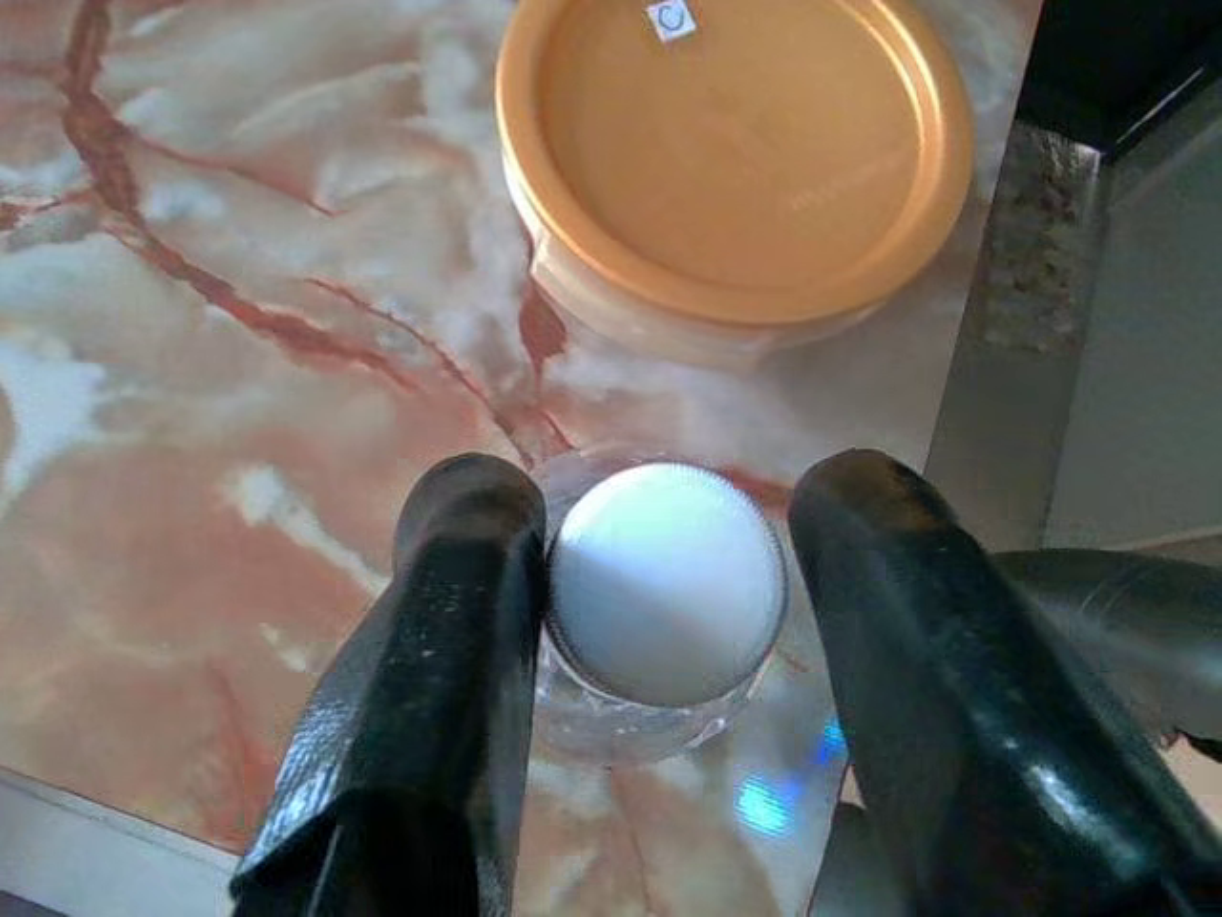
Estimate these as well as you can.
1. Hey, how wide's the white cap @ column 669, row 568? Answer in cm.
2.8
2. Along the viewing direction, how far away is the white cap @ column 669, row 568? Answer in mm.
89
